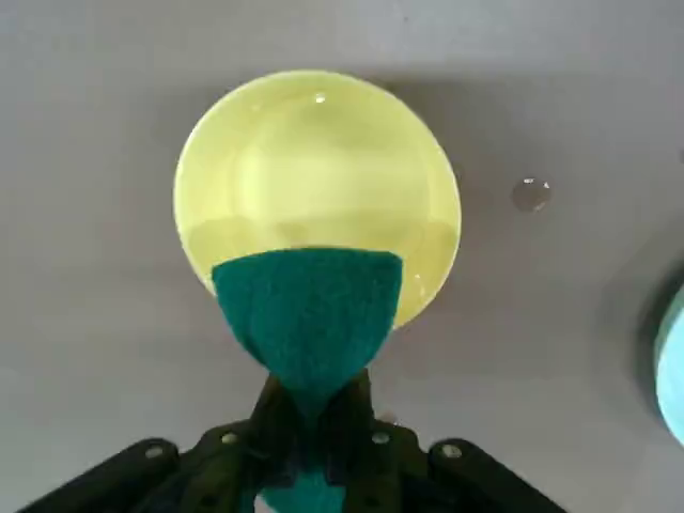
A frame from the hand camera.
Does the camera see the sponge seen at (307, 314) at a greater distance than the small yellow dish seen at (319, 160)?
No.
